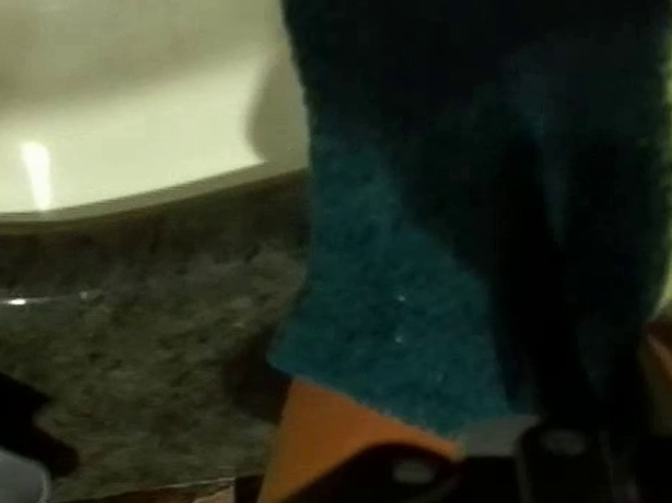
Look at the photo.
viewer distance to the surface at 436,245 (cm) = 16.4
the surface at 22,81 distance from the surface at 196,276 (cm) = 6.3
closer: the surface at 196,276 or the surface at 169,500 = surface at 196,276
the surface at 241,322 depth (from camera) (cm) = 25.4
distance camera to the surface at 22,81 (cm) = 25.3
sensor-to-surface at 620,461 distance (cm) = 14.6
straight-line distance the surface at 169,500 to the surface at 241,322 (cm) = 14.3
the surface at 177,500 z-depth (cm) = 37.1
